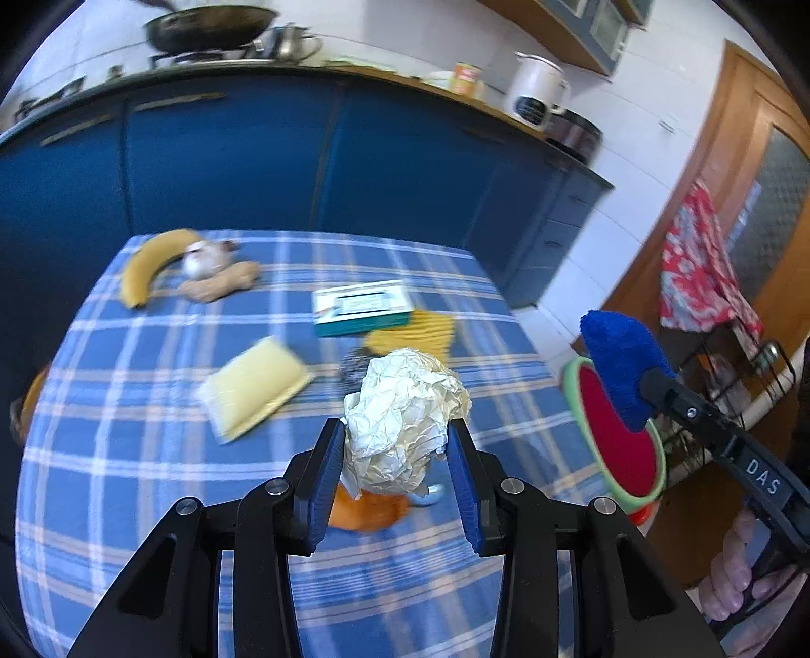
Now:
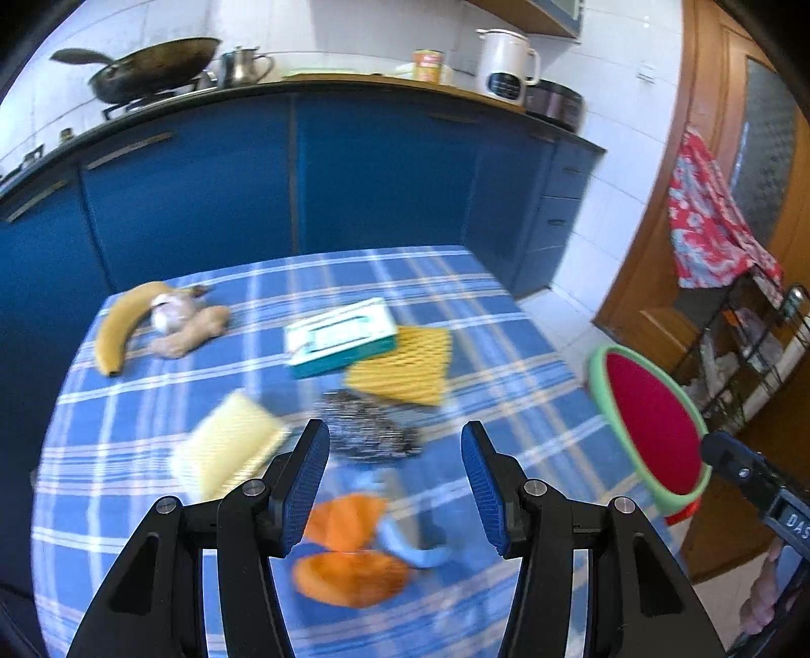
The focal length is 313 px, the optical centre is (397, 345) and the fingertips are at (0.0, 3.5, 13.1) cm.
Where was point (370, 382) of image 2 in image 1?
[385, 347]
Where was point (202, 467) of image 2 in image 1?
[229, 400]
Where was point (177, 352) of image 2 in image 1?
[208, 296]
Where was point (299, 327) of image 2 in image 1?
[327, 293]
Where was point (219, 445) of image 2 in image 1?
[247, 383]
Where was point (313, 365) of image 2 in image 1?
[335, 327]
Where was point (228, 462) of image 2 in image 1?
[256, 399]
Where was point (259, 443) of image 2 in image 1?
[286, 385]
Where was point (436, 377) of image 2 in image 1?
[439, 353]
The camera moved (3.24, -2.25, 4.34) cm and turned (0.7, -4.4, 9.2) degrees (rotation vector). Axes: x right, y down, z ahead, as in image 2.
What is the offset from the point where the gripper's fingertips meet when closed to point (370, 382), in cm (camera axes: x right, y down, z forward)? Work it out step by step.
In image 1: (385, 347)
Lens distortion: small
Without the rotation = (385, 347) rotated by (-0.7, 4.4, -9.2) degrees = (410, 351)
Parallax in x = 410 - 370 = 40 px
Pixels from centre = 410 - 397 = 13 px
Depth = (focal length * move right - pixels from centre * move ahead) / parallax = (313 * 3.24 - 13 * 4.34) / 40 = (1014.12 - 56.42) / 40 = 957.7 / 40 = 23.9 cm
Right of the camera = (x - centre x) * depth / focal length = (370 - 397) * 23.9 / 313 = -2.1 cm
Down from the camera = (y - centre y) * depth / focal length = (382 - 345) * 23.9 / 313 = 2.8 cm
Offset = (right, down, depth) - fingertips = (-2.1, 2.8, 23.9) - (0.0, 3.5, 13.1) = (-2.1, -0.7, 10.8) cm
Is that point where the fingertips would close? no
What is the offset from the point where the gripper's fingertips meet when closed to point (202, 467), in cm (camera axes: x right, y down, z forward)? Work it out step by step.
In image 1: (229, 400)
Lens distortion: too large to triangulate
Estimated depth: about 15.8 cm
Right of the camera: about -12.3 cm
Down from the camera: about 7.7 cm
Offset = (right, down, depth) - fingertips = (-12.3, 7.7, 15.8) - (0.0, 3.5, 13.1) = (-12.3, 4.2, 2.7) cm
Is that point where the fingertips would close? no
